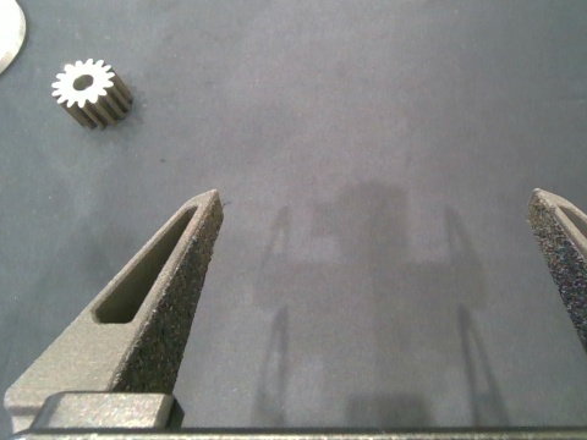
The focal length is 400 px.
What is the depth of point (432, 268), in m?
0.236
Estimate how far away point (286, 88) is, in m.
0.293
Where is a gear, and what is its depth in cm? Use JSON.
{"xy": [92, 93], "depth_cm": 26.6}
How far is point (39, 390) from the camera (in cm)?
6.5
